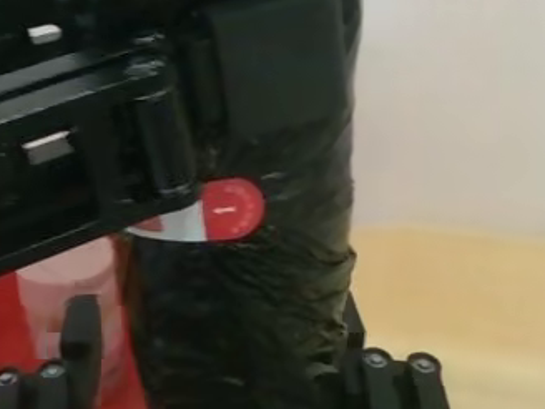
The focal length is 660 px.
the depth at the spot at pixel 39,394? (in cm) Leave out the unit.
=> 12.5
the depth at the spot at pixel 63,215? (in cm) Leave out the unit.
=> 9.0
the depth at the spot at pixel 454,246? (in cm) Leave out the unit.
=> 36.1
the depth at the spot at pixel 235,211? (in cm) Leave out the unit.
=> 9.8
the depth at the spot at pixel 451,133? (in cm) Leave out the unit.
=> 38.1
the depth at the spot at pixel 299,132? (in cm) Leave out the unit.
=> 9.4
